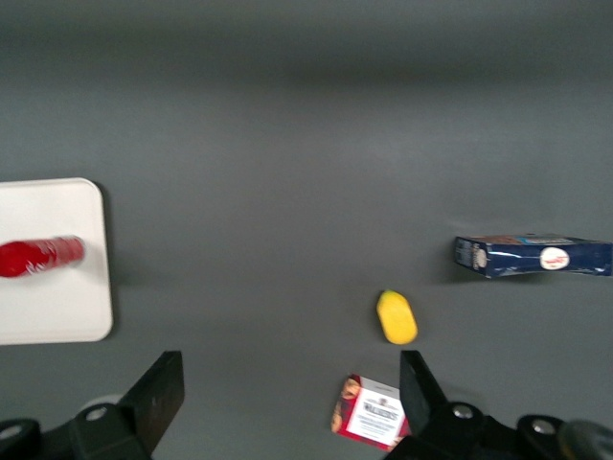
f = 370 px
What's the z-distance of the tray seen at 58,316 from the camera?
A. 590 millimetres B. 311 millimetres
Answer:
A
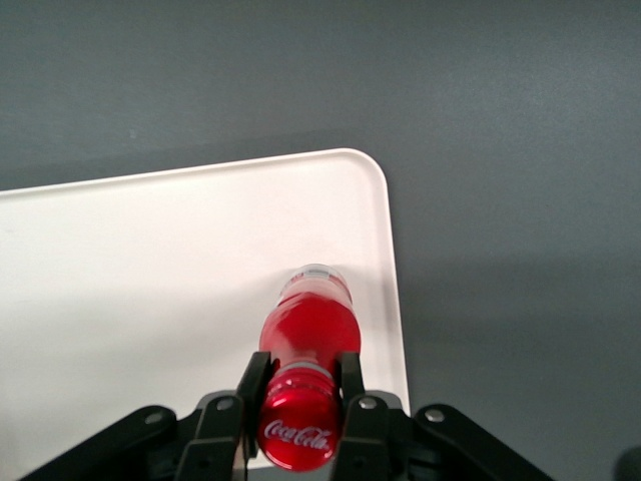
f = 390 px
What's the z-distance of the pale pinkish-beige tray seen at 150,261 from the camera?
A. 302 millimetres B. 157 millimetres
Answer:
A
